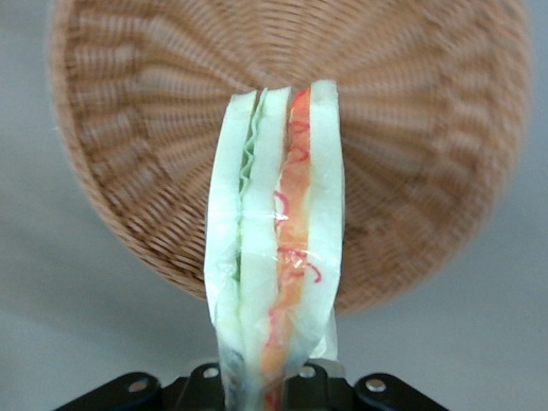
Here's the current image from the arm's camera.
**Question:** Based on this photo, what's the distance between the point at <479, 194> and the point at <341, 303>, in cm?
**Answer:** 11.4 centimetres.

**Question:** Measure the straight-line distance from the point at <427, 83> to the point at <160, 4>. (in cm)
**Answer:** 18.7 centimetres.

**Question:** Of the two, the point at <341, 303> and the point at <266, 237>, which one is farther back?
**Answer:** The point at <341, 303>.

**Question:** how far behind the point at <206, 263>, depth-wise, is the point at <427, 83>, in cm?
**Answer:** 12.3 centimetres.

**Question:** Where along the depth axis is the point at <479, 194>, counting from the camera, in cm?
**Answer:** 23.3 centimetres.

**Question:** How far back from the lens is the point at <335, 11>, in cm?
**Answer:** 26.1 centimetres.

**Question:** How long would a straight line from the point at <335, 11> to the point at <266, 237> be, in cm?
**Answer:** 18.9 centimetres.

